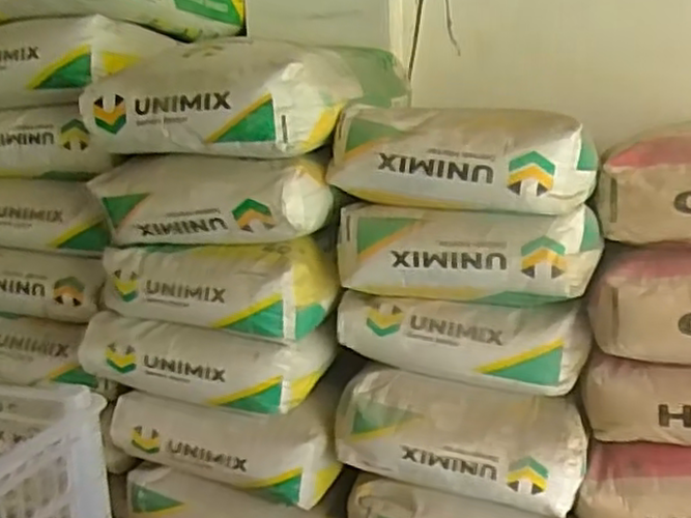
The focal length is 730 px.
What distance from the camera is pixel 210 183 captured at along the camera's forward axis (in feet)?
3.298

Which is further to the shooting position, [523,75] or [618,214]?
[523,75]

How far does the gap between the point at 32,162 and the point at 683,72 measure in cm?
124.4

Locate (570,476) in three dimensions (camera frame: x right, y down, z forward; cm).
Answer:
(29.6, 28.6, 96.4)

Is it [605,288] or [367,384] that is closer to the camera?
[605,288]

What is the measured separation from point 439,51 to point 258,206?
61.3 centimetres

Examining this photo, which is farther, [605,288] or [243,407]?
[243,407]

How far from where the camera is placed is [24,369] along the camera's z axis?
4.112 ft

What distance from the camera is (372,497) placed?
1070mm

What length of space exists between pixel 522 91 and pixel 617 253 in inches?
22.12

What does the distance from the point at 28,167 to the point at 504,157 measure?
2.658ft

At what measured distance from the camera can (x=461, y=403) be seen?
3.301 feet

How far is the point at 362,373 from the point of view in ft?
3.639

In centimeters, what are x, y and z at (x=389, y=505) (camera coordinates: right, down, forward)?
(6.3, 35.8, 106.3)

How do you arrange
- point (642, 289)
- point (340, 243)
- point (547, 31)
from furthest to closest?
point (547, 31) → point (340, 243) → point (642, 289)

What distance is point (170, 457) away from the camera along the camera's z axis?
1119mm

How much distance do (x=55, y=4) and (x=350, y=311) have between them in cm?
68.7

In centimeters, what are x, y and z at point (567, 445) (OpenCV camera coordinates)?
(29.6, 24.9, 97.6)

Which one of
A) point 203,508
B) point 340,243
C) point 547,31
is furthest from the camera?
point 547,31

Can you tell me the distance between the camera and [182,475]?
1.152 meters

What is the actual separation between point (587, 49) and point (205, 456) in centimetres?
106.4

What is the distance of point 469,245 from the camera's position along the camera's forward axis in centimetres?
96.7

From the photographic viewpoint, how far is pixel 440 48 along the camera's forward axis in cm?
140.7
